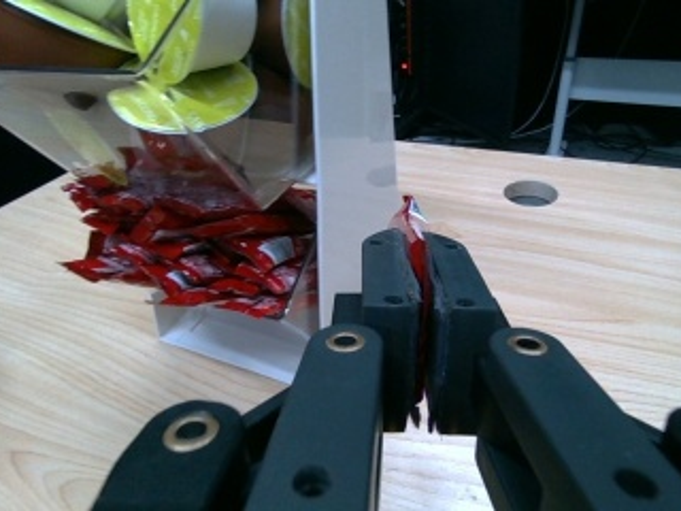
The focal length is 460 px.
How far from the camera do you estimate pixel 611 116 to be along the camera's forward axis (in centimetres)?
190.1

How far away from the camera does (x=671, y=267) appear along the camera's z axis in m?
0.33

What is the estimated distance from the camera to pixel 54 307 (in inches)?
15.27

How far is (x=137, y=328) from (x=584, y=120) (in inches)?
82.86

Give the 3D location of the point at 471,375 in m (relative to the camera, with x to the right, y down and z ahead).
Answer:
(0.023, 0.021, 0.079)

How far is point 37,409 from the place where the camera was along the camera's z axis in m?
0.30

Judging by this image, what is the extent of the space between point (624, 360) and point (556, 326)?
44mm

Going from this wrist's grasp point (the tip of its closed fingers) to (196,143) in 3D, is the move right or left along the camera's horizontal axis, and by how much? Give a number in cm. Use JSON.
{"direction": "left", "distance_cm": 6.9}

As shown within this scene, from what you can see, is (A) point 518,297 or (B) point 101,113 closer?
(B) point 101,113

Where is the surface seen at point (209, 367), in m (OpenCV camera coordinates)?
(-0.086, 0.074, 0.312)

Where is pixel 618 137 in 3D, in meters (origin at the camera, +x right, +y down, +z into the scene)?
(1.145, -0.487, 1.823)

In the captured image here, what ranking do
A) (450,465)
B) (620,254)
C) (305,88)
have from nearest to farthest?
(305,88) < (450,465) < (620,254)

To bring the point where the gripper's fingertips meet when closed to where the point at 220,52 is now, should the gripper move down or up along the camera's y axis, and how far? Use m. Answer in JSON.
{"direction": "up", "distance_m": 0.082}

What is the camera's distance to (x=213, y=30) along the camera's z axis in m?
0.17

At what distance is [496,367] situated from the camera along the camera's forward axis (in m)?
0.07

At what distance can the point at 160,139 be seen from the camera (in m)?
0.18

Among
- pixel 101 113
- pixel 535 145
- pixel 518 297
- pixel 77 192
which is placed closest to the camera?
pixel 101 113

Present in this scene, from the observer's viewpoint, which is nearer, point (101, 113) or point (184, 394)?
point (101, 113)

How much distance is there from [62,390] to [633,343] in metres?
0.37

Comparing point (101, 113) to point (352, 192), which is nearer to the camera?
point (101, 113)

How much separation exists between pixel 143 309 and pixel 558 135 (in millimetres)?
1687

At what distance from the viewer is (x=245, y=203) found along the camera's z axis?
0.712 feet

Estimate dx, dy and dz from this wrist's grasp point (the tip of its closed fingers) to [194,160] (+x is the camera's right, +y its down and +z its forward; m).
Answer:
(-0.075, -0.045, 0.080)

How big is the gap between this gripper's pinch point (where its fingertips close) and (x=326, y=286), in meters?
0.14

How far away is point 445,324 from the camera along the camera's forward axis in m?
0.08

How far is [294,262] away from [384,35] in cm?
13.8
